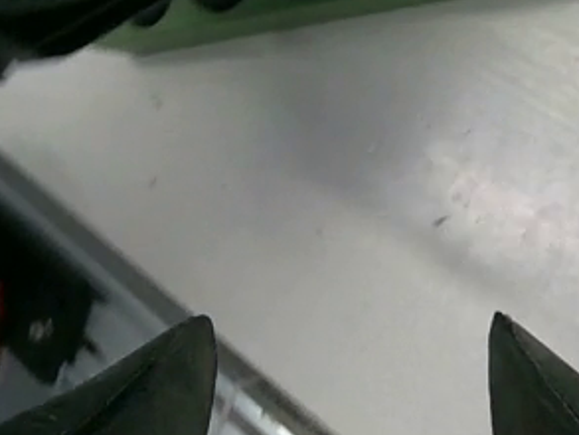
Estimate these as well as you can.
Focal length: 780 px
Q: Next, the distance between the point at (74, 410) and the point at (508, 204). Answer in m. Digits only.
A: 0.211
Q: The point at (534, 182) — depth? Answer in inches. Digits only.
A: 10.8
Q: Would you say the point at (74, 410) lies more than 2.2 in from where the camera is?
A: yes
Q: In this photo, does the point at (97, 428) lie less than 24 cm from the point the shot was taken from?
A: yes
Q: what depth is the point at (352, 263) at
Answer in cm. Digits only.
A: 32.6
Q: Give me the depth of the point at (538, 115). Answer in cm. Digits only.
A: 27.1
